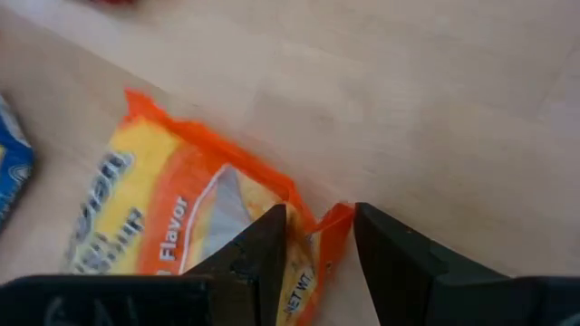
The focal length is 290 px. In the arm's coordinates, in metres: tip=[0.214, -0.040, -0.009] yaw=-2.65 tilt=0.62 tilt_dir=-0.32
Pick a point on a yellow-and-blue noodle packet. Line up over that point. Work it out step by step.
Yellow-and-blue noodle packet: at (16, 155)
Spot straight below the gripper: (321, 213)
Offset right in the picture ~ -0.202 m
Offset up in the picture ~ 0.029 m
Picture right, in the arm's axes = (cos(yaw), sin(yaw)) = (cos(-2.65), sin(-2.65)) = (-0.882, -0.472)
Picture up, in the arm's axes = (-sin(yaw), cos(yaw)) = (0.472, -0.882)
Move = offset right * picture right + offset up * picture up = -0.202 * (-0.882, -0.472) + 0.029 * (0.472, -0.882) = (0.192, 0.070) m
Goal = tip + move = (0.214, -0.040) + (0.192, 0.070) = (0.406, 0.030) m
Length of the move = sqrt(0.192**2 + 0.070**2) = 0.204 m
Already lined up (within 0.02 m)? 0.204 >= 0.02, so no
